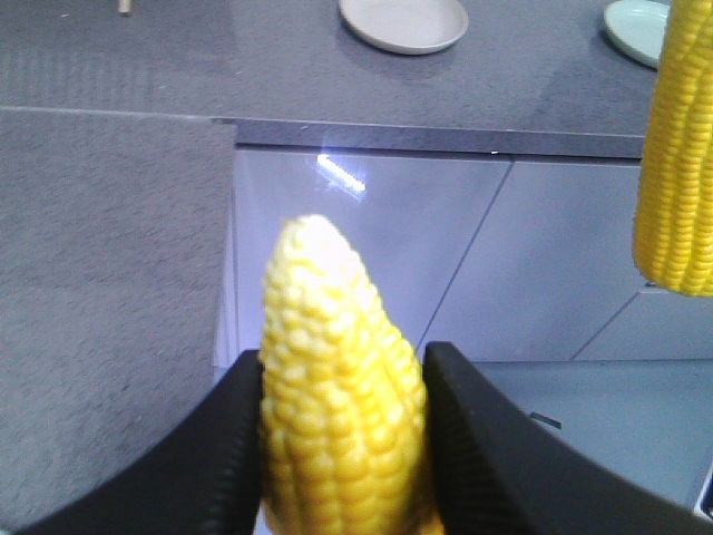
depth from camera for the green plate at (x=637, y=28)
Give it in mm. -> 1003 mm.
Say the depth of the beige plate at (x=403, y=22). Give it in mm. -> 921 mm.
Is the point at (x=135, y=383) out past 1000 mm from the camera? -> No.
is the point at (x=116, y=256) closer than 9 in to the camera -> No.
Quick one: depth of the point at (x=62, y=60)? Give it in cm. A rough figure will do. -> 74 cm.
